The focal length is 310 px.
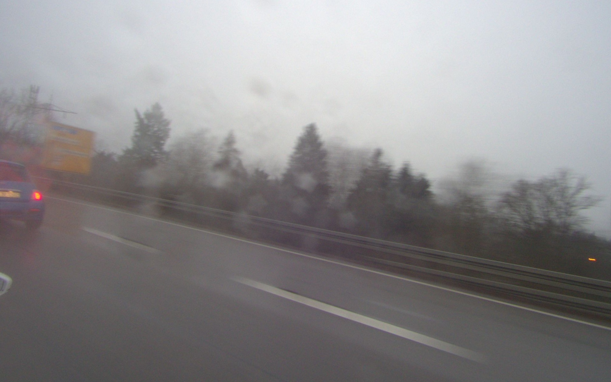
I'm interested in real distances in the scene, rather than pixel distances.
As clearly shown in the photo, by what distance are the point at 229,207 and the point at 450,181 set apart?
1629cm

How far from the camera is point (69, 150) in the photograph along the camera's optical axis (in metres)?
23.2

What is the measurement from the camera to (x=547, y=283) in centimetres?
666

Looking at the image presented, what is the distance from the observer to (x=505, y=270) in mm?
7099

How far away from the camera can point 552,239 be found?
11.7 m

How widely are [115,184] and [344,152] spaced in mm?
18669

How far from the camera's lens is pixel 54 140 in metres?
22.4

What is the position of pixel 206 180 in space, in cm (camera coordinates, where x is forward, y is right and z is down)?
(1954, -627, -116)

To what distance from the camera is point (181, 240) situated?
863cm

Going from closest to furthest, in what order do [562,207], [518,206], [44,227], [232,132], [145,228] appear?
[44,227]
[145,228]
[518,206]
[232,132]
[562,207]

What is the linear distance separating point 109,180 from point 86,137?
3.49 m

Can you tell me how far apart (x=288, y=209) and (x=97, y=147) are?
1633 centimetres

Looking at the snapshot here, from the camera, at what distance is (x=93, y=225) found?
80.3 ft

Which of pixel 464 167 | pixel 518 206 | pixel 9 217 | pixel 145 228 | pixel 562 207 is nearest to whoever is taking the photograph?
pixel 9 217

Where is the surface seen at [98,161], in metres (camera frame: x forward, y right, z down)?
(24.63, -16.36, -2.87)

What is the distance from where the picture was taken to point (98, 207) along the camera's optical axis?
24.6 meters

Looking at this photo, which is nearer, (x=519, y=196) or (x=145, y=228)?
(x=145, y=228)

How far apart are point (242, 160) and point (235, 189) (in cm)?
1304

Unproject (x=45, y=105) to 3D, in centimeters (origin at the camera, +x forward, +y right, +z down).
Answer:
(2182, -1821, -627)

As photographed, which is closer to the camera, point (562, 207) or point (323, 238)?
point (323, 238)

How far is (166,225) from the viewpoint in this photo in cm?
1135

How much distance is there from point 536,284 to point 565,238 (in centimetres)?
558

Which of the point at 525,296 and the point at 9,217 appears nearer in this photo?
the point at 9,217
